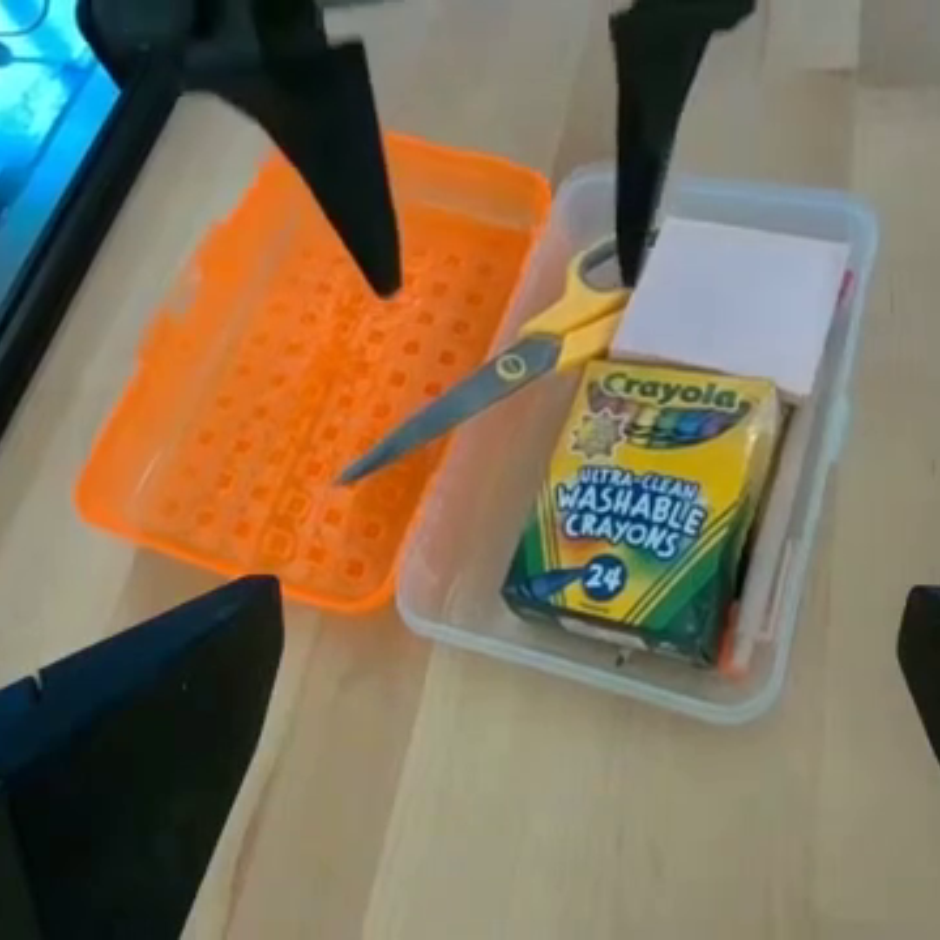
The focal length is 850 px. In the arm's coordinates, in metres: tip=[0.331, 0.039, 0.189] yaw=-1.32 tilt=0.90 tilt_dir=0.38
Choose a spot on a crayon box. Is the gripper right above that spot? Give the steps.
Crayon box: pixel (646, 497)
Going straight down, the gripper lands at: (649, 842)
Error right in the image ≈ 0.009 m
Error up in the image ≈ 0.103 m
Image right, in the arm's axes = (cos(yaw), sin(yaw)) = (cos(-1.32), sin(-1.32)) = (0.248, -0.969)
Image up, in the arm's axes = (-sin(yaw), cos(yaw)) = (0.969, 0.248)
Move = error right · image right + error up · image up = 0.009 · (0.248, -0.969) + 0.103 · (0.969, 0.248) = (0.102, 0.017) m
New position = tip + move = (0.331, 0.039) + (0.102, 0.017) = (0.433, 0.056) m
Length of the move = √(0.102² + 0.017²) = 0.103 m
Lined up (within 0.02 m)? 0.103 ≥ 0.02, so no
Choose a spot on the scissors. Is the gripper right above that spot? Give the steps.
Scissors: pixel (486, 379)
Going straight down, the gripper lands at: (649, 842)
Error right in the image ≈ -0.046 m
Error up in the image ≈ 0.154 m
Image right, in the arm's axes = (cos(yaw), sin(yaw)) = (cos(-1.32), sin(-1.32)) = (0.248, -0.969)
Image up, in the arm's axes = (-sin(yaw), cos(yaw)) = (0.969, 0.248)
Move = error right · image right + error up · image up = -0.046 · (0.248, -0.969) + 0.154 · (0.969, 0.248) = (0.138, 0.083) m
New position = tip + move = (0.331, 0.039) + (0.138, 0.083) = (0.469, 0.122) m
Length of the move = √(0.138² + 0.083²) = 0.161 m
Lined up (within 0.02 m)? 0.161 ≥ 0.02, so no
